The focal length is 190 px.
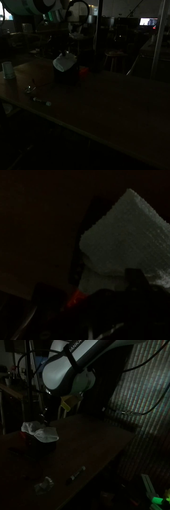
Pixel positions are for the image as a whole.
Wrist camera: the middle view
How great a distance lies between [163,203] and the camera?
0.29 meters

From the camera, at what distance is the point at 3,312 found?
3.479 feet

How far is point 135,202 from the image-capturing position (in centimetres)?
17.3

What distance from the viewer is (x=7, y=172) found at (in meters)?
0.32

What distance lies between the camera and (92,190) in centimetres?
30.4

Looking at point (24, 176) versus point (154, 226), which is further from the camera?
point (24, 176)

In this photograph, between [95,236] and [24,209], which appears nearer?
[95,236]

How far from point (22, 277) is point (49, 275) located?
0.229 feet

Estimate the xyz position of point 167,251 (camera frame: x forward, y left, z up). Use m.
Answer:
(0.173, -0.079, 0.003)

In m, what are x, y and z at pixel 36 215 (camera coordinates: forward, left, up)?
(0.351, 0.088, 0.073)

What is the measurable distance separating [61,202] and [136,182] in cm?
13.0

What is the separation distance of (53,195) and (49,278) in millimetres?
196

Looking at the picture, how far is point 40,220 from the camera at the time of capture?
0.35 metres

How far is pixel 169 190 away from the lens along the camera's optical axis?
0.919 ft

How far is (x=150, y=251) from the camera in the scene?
0.582ft

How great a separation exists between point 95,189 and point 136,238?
156 millimetres

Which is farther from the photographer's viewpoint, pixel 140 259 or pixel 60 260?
pixel 60 260

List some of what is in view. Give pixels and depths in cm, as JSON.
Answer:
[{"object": "towel", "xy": [130, 236], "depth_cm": 18.3}]
